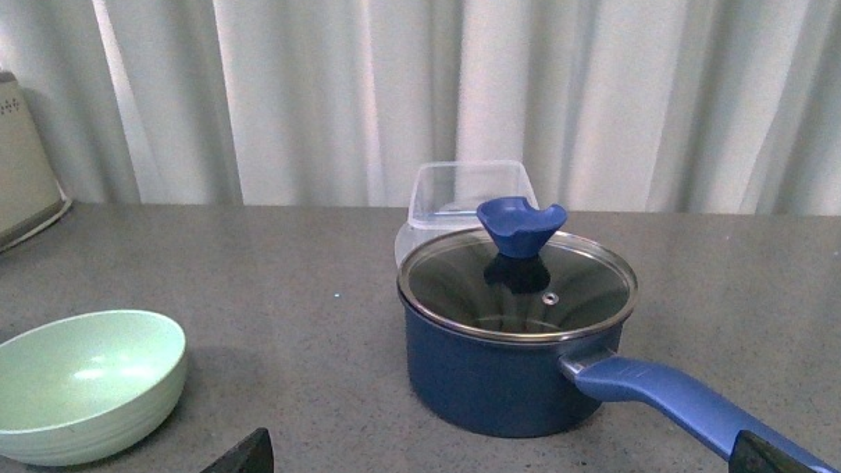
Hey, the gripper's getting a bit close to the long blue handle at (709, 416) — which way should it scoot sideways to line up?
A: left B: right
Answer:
B: right
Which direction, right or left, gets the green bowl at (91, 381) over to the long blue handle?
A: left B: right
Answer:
B: right
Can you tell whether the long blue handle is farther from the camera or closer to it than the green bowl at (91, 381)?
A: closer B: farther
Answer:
A: closer
